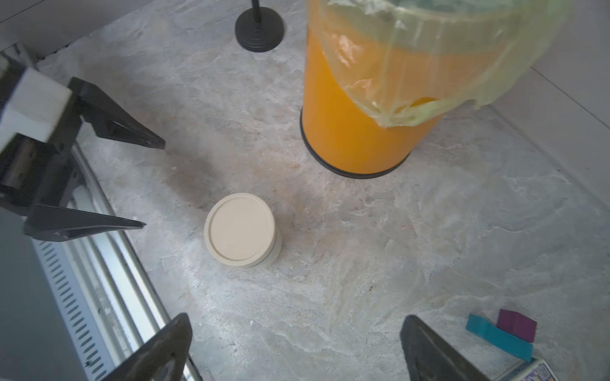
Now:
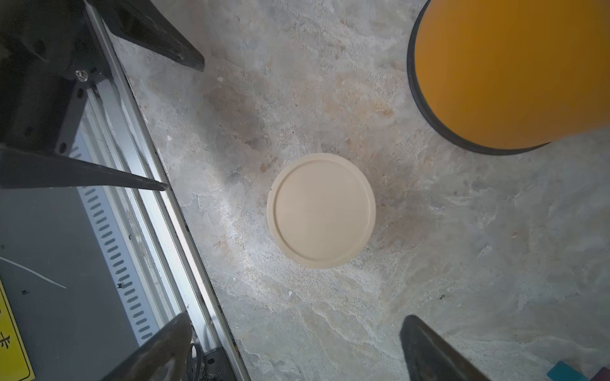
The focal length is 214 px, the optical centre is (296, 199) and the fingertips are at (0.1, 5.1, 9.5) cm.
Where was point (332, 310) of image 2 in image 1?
[289, 326]
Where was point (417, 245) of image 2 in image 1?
[342, 253]
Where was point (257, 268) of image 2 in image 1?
[220, 307]
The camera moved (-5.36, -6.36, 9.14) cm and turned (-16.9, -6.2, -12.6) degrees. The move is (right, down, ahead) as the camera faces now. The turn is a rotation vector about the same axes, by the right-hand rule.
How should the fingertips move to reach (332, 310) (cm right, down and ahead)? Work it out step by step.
Match in image 1: (289, 326)
Lens distortion: small
With the camera's turn undone = (289, 326) rotated by (16.9, 6.2, 12.6) degrees = (294, 250)
Shift in y = 250 − 310 = -60 px
Pixels from centre = 250 − 199 = 51 px
Depth = (focal length × move down − pixels from centre × move ahead) ÷ shift = (214 × (-6.36) − 51 × 9.14) ÷ (-60) = (-1361.04 − 466.14) ÷ (-60) = -1827.18 ÷ (-60) = 30.5 cm
Right of the camera ≈ 5.1 cm
Down from the camera ≈ 14.6 cm
From the fingertips = (right, down, depth) − fingertips = (5.1, 14.6, 30.5) − (0.1, 5.1, 9.5) = (5.0, 9.5, 21.0) cm
Would the fingertips close on that exact spot? no
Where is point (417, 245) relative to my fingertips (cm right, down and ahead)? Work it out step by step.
Match in image 1: (342, 253)
Lens distortion: small
With the camera's turn undone = (342, 253) rotated by (16.9, 6.2, 12.6) degrees = (359, 201)
Shift in x = 359 − 417 = -58 px
Pixels from centre = 359 − 296 = 63 px
Depth = (focal length × move right − pixels from centre × move ahead) ÷ shift = (214 × (-5.36) − 63 × 9.14) ÷ (-58) = (-1147.04 − 575.82) ÷ (-58) = -1722.86 ÷ (-58) = 29.7 cm
Right of the camera ≈ 16.8 cm
Down from the camera ≈ 6.0 cm
From the fingertips = (right, down, depth) − fingertips = (16.8, 6.0, 29.7) − (0.1, 5.1, 9.5) = (16.7, 0.9, 20.2) cm
Would the fingertips close on that exact spot? no
